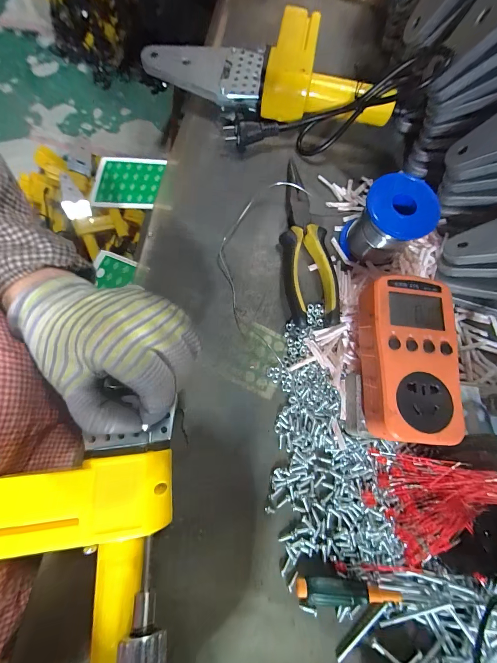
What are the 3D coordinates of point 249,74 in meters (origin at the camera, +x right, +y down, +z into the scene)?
(0.001, -0.267, 0.289)

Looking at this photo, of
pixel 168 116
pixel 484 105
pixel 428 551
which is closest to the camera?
pixel 428 551

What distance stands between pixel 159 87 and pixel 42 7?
36.91 inches

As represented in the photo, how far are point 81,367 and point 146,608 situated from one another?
0.139 metres

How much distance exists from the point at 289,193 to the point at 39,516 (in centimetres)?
32.0

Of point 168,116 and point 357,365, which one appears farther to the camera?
point 168,116

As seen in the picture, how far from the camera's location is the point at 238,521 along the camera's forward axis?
0.734ft

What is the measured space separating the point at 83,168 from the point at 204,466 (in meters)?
1.110

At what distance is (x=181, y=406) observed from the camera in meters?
0.236

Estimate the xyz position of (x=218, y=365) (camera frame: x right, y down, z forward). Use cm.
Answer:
(-2.7, 3.1, 25.0)

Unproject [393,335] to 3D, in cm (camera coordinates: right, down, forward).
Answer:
(10.6, 0.3, 20.4)

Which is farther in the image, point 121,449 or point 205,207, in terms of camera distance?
point 205,207

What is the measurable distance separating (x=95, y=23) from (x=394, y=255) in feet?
7.150

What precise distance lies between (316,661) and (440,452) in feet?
0.594

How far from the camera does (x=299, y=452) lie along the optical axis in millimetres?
236

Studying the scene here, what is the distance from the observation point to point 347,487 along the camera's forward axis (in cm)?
23.3

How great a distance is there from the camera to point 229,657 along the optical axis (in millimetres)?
200

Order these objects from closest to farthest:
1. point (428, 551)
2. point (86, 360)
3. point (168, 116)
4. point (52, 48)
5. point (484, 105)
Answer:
1. point (86, 360)
2. point (428, 551)
3. point (484, 105)
4. point (168, 116)
5. point (52, 48)

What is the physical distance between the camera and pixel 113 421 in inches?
6.91

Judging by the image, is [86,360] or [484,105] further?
[484,105]

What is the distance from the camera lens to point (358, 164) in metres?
0.327

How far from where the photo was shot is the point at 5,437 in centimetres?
17.8

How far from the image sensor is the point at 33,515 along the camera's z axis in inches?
6.49
